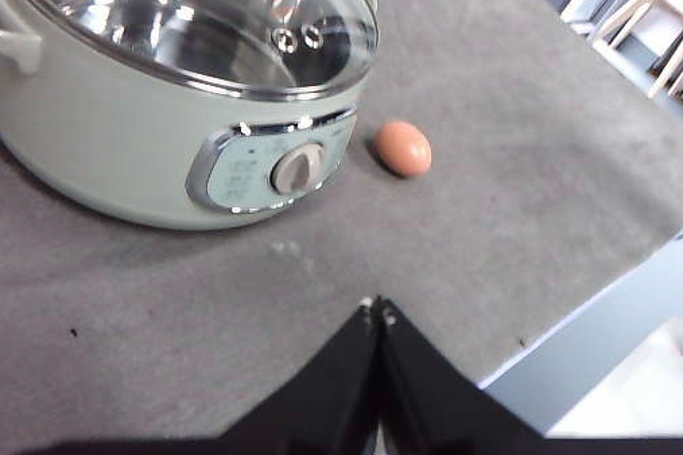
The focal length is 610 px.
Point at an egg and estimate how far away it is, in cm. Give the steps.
Pixel: (402, 150)
Edges: (380, 127), (425, 173)
Span in pixels = √((425 − 380)² + (173 − 127)²) = 64 px
True span ≈ 6.0 cm
Distance from the camera = focal length × true span / span in pixels = 610 × 6.0 / 64 = 57.2 cm
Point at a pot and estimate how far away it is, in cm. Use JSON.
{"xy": [97, 144], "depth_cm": 34.2}
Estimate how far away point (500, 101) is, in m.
0.749
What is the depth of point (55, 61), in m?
0.317
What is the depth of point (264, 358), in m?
0.381
